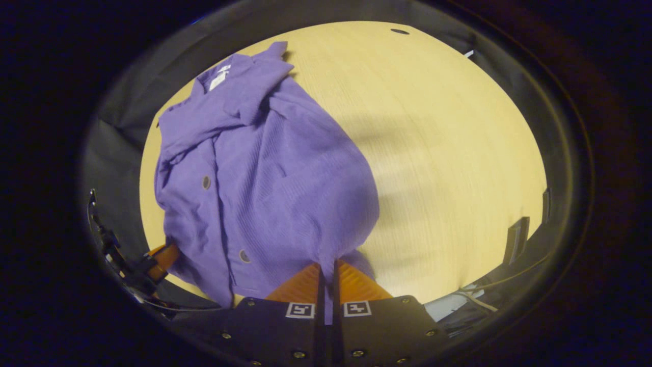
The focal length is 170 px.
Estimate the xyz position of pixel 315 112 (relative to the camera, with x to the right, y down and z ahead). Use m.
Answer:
(-0.012, -0.093, 0.162)

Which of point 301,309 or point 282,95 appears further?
point 282,95

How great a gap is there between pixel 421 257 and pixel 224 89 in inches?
16.41

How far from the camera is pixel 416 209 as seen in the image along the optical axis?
0.465 ft

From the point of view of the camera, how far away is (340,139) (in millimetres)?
155

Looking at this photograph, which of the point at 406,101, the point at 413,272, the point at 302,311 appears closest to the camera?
the point at 302,311

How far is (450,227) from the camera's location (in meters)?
0.131

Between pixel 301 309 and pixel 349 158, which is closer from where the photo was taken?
pixel 301 309

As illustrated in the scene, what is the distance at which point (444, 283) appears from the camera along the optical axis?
12.0 centimetres

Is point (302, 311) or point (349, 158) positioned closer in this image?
point (302, 311)

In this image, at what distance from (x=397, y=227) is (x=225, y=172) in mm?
208

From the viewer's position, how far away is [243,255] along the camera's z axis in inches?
6.33

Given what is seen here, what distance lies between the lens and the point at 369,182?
0.148 m

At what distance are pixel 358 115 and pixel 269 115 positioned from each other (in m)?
0.105

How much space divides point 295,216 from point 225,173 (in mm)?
112

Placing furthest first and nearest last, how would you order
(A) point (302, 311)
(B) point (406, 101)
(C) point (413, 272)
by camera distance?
1. (B) point (406, 101)
2. (C) point (413, 272)
3. (A) point (302, 311)

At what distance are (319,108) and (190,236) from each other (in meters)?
0.259

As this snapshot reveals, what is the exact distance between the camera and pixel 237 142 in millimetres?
180

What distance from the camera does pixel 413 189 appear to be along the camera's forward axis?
145 mm

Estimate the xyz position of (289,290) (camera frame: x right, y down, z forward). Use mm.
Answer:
(-25, 78, 87)

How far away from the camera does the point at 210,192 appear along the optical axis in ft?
0.580

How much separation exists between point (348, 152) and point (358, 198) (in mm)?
51

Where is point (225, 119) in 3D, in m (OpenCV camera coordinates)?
(-0.137, -0.104, 0.173)
